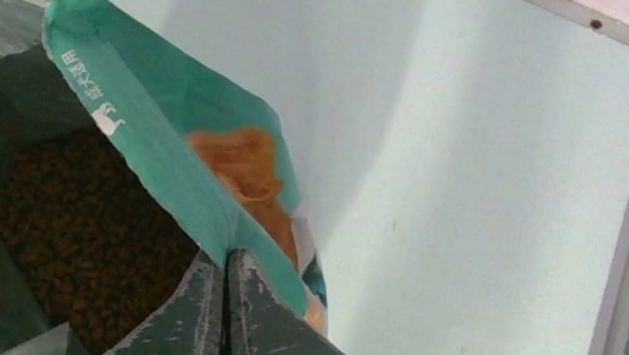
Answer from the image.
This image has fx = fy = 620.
Depth check: which is nearer the camera, the point at x=543, y=5 or the point at x=330, y=120? Answer in a sentence.
Between the point at x=330, y=120 and the point at x=543, y=5, the nearer to the camera turns out to be the point at x=330, y=120.

What's the distance to the point at x=254, y=324 from the camera position? No need to be exact. Answer in a sentence.
The point at x=254, y=324 sits 94 millimetres from the camera.

Judging from the image, how far is the point at x=95, y=273 from the point at x=517, y=137? No need to be exact. Answer in a sentence.
The vector from the point at x=95, y=273 to the point at x=517, y=137 has a length of 385 millimetres.

Where along the depth axis is the point at x=517, y=137, counting from the camera? No need to be exact. Answer in a sentence.
The point at x=517, y=137 sits 585 millimetres from the camera.

What's the camera depth reading for the point at x=225, y=293? No need to be exact. Answer in a sentence.
The point at x=225, y=293 is at a depth of 113 millimetres.

Relative to the camera, is the point at x=573, y=318 farther off than the point at x=95, y=273? Write 1 for yes and 0 for no.
1

Next, the distance between the point at x=254, y=324 and the point at x=225, y=293. No need to be exact. Answer in a sentence.
The 3D distance between the point at x=254, y=324 and the point at x=225, y=293 comes to 20 millimetres.

